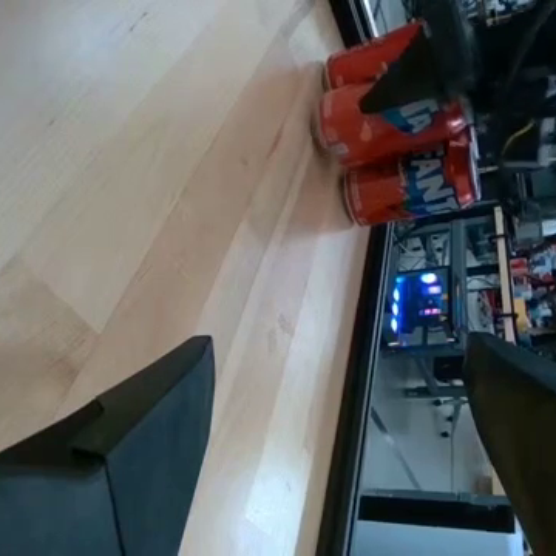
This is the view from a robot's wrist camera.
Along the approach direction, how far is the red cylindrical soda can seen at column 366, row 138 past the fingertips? 386 mm from the fingertips.
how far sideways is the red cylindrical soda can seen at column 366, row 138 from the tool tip Roughly 69 mm right for the red cylindrical soda can seen at column 366, row 138.
